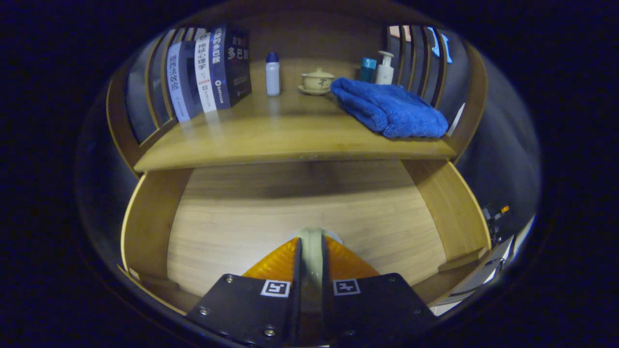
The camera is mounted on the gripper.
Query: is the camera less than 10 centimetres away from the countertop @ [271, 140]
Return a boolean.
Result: False
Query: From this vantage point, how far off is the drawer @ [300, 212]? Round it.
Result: 24 centimetres.
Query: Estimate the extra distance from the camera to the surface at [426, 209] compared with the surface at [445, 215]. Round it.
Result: 5 centimetres.
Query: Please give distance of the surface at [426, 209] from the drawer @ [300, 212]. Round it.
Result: 24 centimetres.
